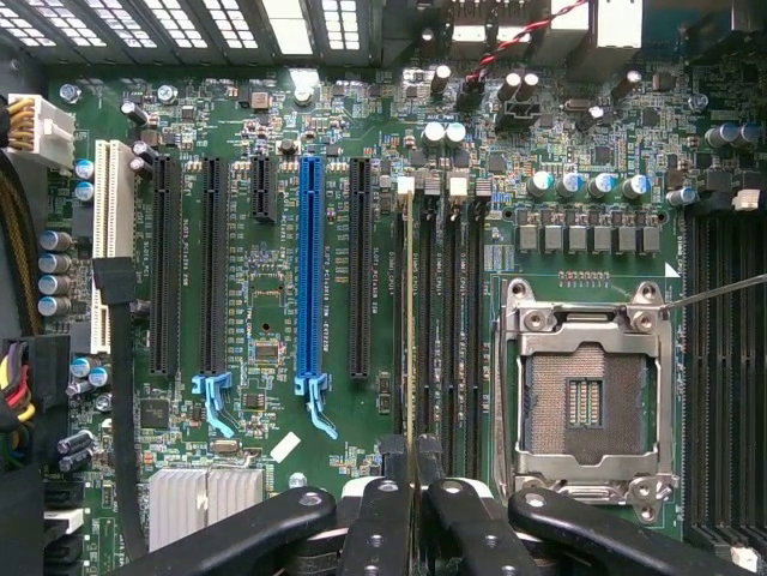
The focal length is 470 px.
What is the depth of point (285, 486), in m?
0.201
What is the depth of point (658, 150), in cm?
20.4
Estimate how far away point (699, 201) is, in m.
0.197
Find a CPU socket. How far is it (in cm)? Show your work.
Position in the image: (584, 375)
Edge pixels: (494, 399), (672, 403)
Apparent size = sqrt((672 - 494)^2 + (403 - 399)^2) = 178 px
True size: about 7.7 cm
Depth = focal length * true size / apparent size = 470 * 7.7 / 178 = 20.3 cm
